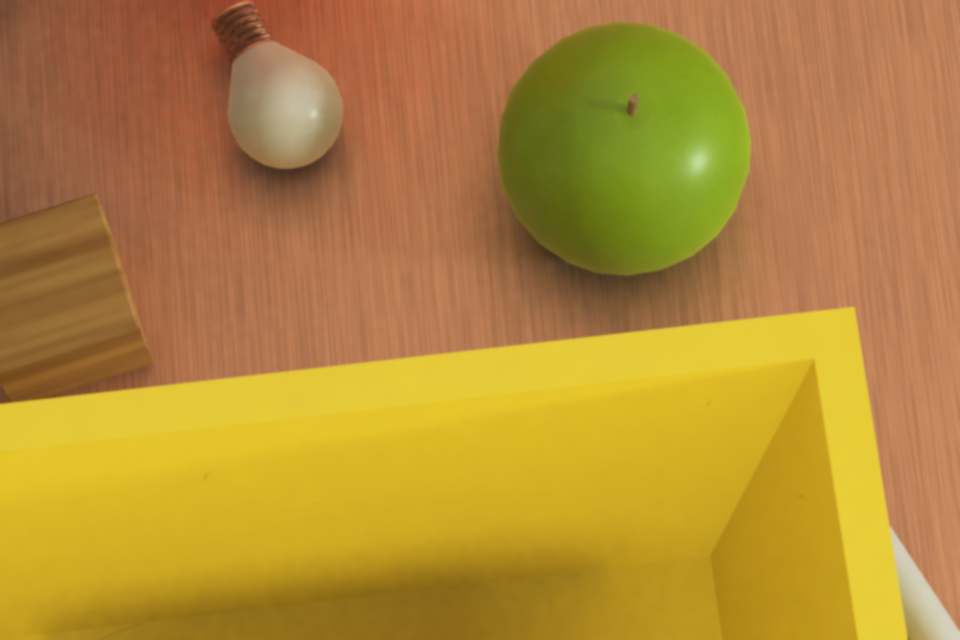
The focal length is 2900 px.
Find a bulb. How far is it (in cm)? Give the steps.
Position in the image: (275, 93)
Endpoints: (230, 126), (297, 54)
Size in the image = sqrt((297 - 230)**2 + (126 - 54)**2) = 98 px
Actual size ~ 2.7 cm
Depth = focal length * actual size / size in the image = 2900 * 2.7 / 98 = 79.9 cm
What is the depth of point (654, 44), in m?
0.756
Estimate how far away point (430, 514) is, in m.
0.673
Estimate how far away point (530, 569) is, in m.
0.762
